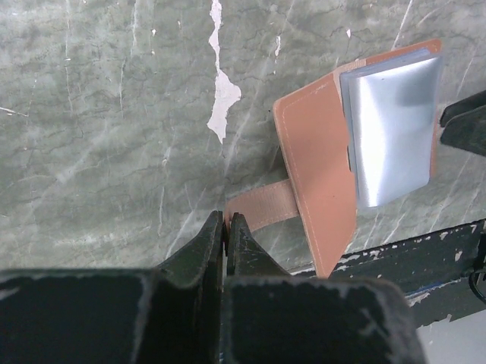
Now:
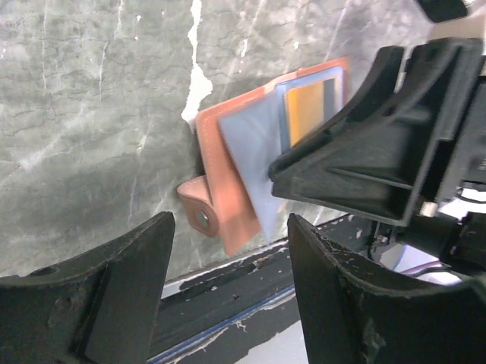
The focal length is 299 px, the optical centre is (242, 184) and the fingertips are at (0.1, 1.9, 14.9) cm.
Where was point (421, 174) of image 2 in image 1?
out of view
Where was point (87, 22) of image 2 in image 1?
[104, 44]
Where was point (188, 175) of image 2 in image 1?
[220, 186]
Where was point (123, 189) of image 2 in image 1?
[151, 199]
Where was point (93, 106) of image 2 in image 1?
[115, 123]
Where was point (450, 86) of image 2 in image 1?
out of view
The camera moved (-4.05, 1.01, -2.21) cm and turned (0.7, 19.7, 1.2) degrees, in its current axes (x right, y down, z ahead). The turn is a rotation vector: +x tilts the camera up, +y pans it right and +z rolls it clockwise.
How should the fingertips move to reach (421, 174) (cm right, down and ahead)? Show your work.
In image 1: out of view, so can't triangulate
Estimated depth ≈ 15.9 cm
Right of the camera = (x − centre x) × depth / focal length = (421 − 242) × 15.9 / 299 = 9.5 cm
Down from the camera = (y − centre y) × depth / focal length = (174 − 184) × 15.9 / 299 = -0.5 cm
From the fingertips = (right, down, depth) − fingertips = (9.5, -0.5, 15.9) − (0.1, 1.9, 14.9) = (9.4, -2.4, 1.0) cm
Between the fingers? no
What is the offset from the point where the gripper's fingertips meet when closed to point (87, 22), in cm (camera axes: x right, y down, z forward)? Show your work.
In image 1: (104, 44)
Lens distortion: small
Without the rotation = (104, 44) rotated by (-0.7, -19.7, -1.2) degrees = (-54, 16)
Shift in x = -54 − 87 = -141 px
Pixels from centre = -54 − 242 = -296 px
Depth = (focal length × move right − pixels from centre × move ahead) / shift = (299 × (-4.05) − (-296) × (-2.21)) / (-141) = (-1210.95 − 654.16) / (-141) = -1865.11 / (-141) = 13.2 cm
Right of the camera ≈ -6.9 cm
Down from the camera ≈ -7.3 cm
From the fingertips = (right, down, depth) − fingertips = (-6.9, -7.3, 13.2) − (0.1, 1.9, 14.9) = (-7.0, -9.2, -1.7) cm
Between the fingers? no
